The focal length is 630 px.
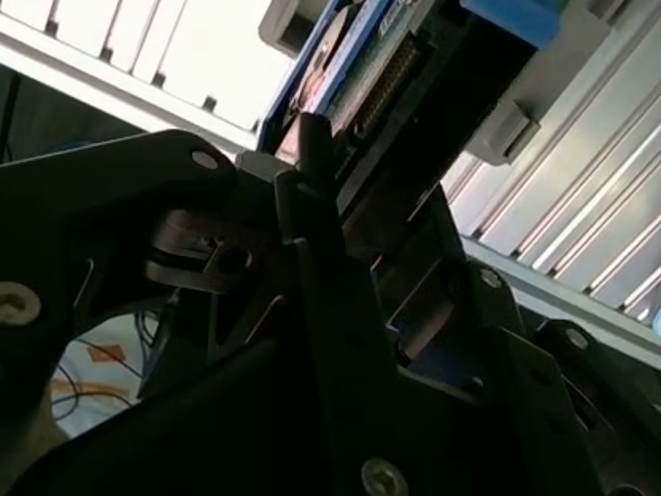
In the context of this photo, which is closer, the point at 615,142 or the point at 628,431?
the point at 628,431

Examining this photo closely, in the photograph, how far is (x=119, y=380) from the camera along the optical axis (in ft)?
5.313

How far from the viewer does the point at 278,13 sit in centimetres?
41.0

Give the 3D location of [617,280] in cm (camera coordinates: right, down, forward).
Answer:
(24.7, 2.8, 54.6)

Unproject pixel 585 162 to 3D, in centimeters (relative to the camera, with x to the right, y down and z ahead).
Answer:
(19.5, -6.5, 48.2)

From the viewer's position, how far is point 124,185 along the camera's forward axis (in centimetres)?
9.5

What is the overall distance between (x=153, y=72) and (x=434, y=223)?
36.1cm

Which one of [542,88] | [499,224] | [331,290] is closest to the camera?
[331,290]

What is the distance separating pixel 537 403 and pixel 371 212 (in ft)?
0.207

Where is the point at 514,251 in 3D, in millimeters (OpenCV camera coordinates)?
(154, 3, 532)

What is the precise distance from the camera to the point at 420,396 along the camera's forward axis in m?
0.089

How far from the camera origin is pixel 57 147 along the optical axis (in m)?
1.371

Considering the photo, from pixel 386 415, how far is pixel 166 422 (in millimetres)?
26

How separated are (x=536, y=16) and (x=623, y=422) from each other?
7.4 cm

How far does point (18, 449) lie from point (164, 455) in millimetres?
17

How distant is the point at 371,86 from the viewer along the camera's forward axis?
148 mm

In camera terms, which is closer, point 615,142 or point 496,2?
point 496,2

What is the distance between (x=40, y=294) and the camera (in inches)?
2.85

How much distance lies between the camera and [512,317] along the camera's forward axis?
0.118 meters

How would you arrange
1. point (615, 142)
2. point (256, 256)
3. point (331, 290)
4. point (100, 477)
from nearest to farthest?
point (100, 477)
point (331, 290)
point (256, 256)
point (615, 142)

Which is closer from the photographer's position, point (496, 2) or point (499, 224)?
point (496, 2)

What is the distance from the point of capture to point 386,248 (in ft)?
0.478

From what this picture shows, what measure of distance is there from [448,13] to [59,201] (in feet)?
0.281
